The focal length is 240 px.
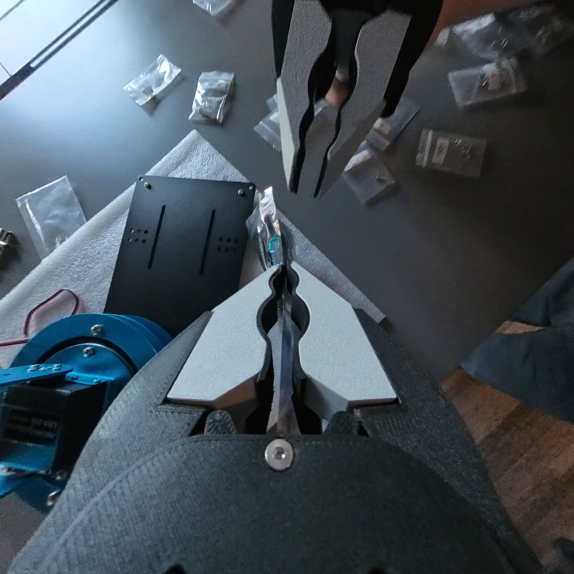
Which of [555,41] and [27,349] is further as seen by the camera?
[555,41]

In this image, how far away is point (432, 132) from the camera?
24.0 cm

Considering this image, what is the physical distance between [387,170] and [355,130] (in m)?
0.112

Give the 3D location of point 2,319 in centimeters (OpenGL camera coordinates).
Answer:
(-29.5, -3.4, -24.9)

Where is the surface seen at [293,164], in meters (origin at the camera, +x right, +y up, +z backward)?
(0.004, 0.080, -0.157)

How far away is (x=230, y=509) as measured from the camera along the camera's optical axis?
0.043 m

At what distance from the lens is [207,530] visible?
41mm

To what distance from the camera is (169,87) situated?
28.3cm

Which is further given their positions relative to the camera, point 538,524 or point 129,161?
point 538,524

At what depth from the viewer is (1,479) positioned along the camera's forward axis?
12.2 cm

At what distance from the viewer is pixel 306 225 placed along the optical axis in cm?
23.9

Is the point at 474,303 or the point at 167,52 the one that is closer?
the point at 474,303

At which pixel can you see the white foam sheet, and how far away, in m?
[77,248], 0.253 m

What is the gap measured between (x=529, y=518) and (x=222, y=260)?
1698mm

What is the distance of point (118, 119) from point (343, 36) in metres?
0.270

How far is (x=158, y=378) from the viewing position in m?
0.070

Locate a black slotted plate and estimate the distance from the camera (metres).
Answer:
(186, 242), 0.239 metres

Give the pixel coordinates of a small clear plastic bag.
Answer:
[268,230]

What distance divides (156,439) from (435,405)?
2.74 inches

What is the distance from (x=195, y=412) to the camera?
0.203 feet
